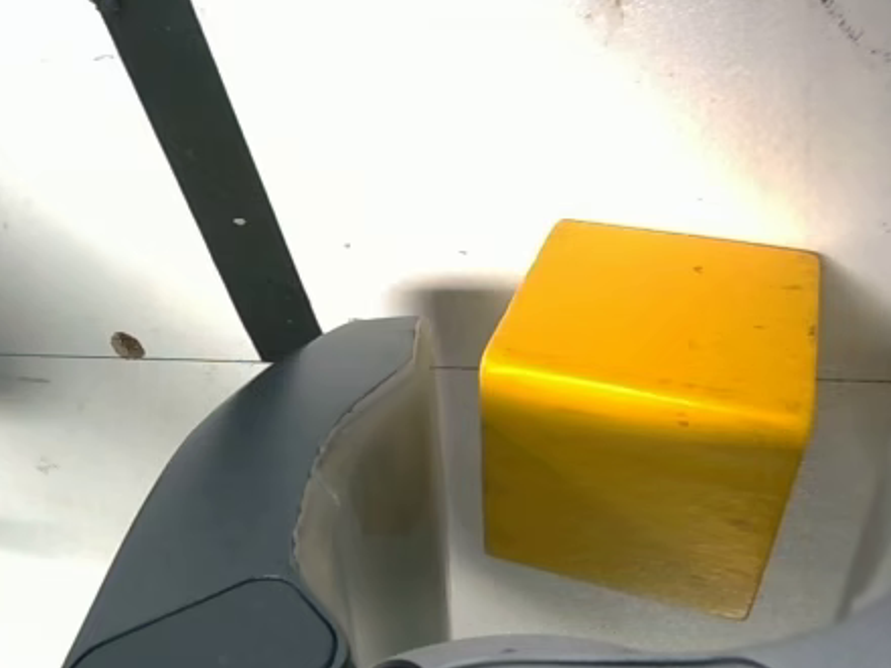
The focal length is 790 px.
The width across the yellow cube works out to 0.04 m.
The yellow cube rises 0.04 m from the table.
